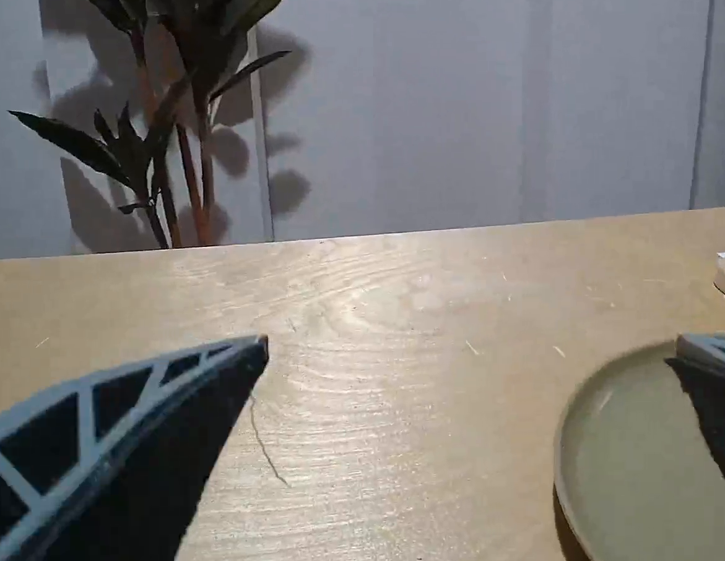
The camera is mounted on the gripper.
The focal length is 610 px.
pixel x=558, y=196 observed depth (cm) = 170.6
distance from camera to pixel x=259, y=440 (cm) = 30.9
pixel x=647, y=390 camera depth (cm) = 28.9
Distance (pixel x=611, y=385, pixel x=382, y=148) (cm) = 157.8
pixel x=611, y=385-pixel x=382, y=148 closer to camera = pixel x=611, y=385
farther one between pixel x=707, y=382 and pixel x=356, y=129 = pixel x=356, y=129
straight-line distance pixel x=356, y=129 to pixel x=558, y=196 (cm) = 63.4
